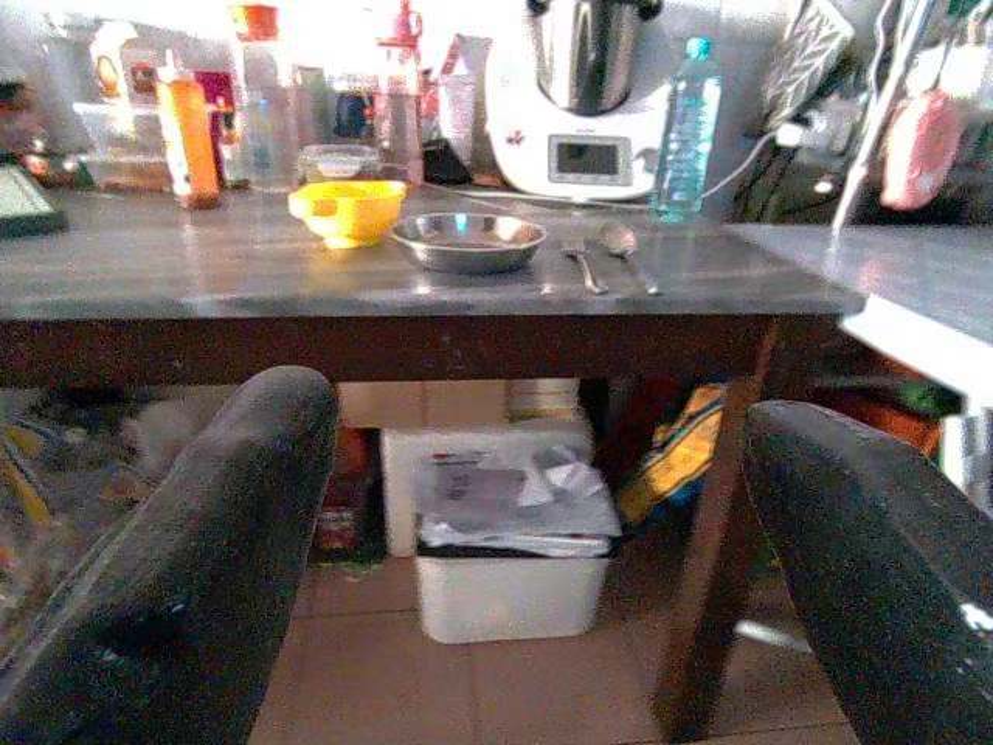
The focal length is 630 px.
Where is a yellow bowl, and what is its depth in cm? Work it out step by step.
Position in the image: (349, 213)
Endpoints: (295, 216), (399, 213)
Size in the image = sqrt((399 - 295)**2 + (216 - 213)**2) = 104 px
Actual size ~ 10.4 cm
Depth = focal length * actual size / size in the image = 630 * 10.4 / 104 = 63.0 cm
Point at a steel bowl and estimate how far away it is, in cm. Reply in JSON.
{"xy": [474, 236], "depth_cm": 68.0}
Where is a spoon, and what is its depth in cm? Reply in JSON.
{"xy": [618, 236], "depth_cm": 70.6}
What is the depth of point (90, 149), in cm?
88.7
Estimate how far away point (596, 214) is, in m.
0.871
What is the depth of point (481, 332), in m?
0.556
